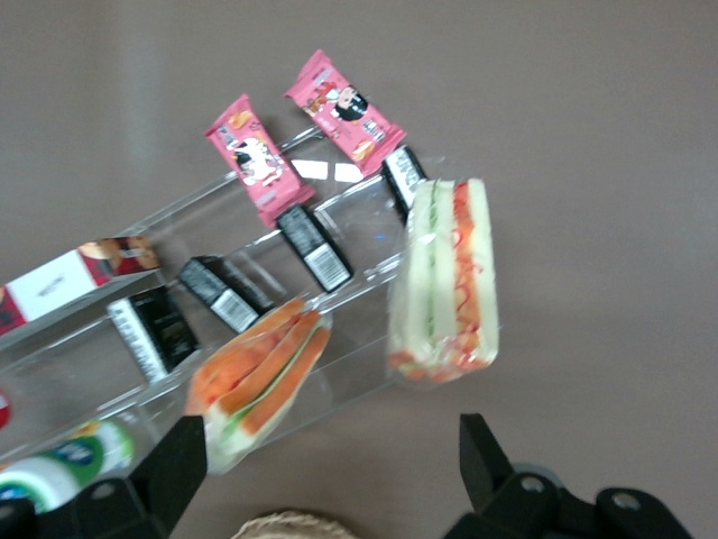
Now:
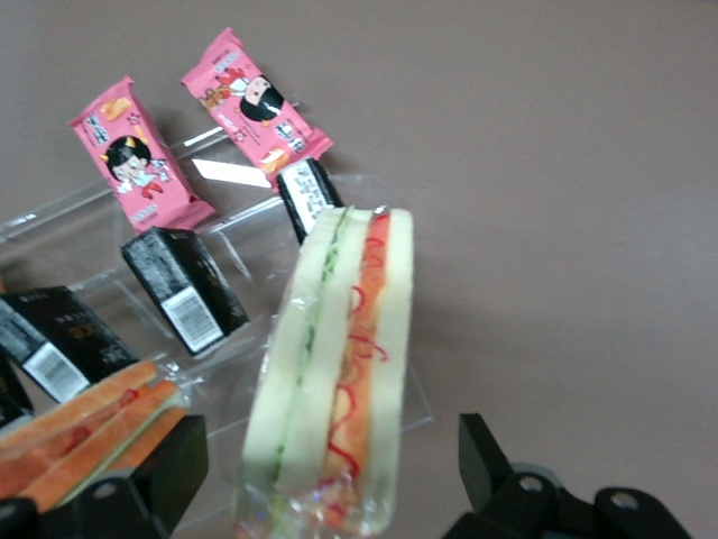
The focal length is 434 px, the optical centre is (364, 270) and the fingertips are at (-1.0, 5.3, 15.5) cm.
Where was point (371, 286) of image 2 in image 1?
[465, 229]
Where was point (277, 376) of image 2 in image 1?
[418, 282]
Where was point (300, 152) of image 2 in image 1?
[381, 142]
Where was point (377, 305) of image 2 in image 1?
[471, 240]
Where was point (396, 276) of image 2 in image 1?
[480, 222]
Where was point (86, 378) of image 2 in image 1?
[256, 313]
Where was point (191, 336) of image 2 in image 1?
[326, 279]
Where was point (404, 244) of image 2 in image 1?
[481, 201]
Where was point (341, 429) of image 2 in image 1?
[462, 308]
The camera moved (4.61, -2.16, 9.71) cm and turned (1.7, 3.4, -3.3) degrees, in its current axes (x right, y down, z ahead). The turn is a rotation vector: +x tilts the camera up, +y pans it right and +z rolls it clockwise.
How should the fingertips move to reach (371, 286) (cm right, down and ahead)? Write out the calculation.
Same point in image 1: (465, 229)
Lens distortion: small
Corrected for the turn = (465, 229) rotated by (-1.7, -3.4, 3.3) degrees = (440, 247)
Shift in x = 440 - 371 = 69 px
Pixels from centre = 440 - 364 = 76 px
Depth = (focal length · move right - pixels from centre · move ahead) / shift = (434 · 4.61 - 76 · 9.71) / 69 = (2000.74 - 737.96) / 69 = 1262.78 / 69 = 18.3 cm
Right of the camera = (x - centre x) · depth / focal length = (371 - 364) · 18.3 / 434 = 0.3 cm
Down from the camera = (y - centre y) · depth / focal length = (286 - 270) · 18.3 / 434 = 0.7 cm
From the fingertips = (right, down, depth) - fingertips = (0.3, 0.7, 18.3) - (-1.0, 5.3, 15.5) = (1.3, -4.6, 2.8) cm
Between the fingers? no
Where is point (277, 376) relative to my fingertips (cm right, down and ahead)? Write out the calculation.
Same point in image 1: (418, 282)
Lens distortion: small
Corrected for the turn = (418, 282) rotated by (-1.7, -3.4, 3.3) degrees = (391, 297)
Shift in x = 391 - 277 = 114 px
Pixels from centre = 391 - 364 = 27 px
Depth = (focal length · move right - pixels from centre · move ahead) / shift = (434 · 4.61 - 27 · 9.71) / 114 = (2000.74 - 262.17) / 114 = 1738.57 / 114 = 15.3 cm
Right of the camera = (x - centre x) · depth / focal length = (277 - 364) · 15.3 / 434 = -3.1 cm
Down from the camera = (y - centre y) · depth / focal length = (376 - 270) · 15.3 / 434 = 3.7 cm
From the fingertips = (right, down, depth) - fingertips = (-3.1, 3.7, 15.3) - (-1.0, 5.3, 15.5) = (-2.1, -1.6, -0.2) cm
Between the fingers? maybe
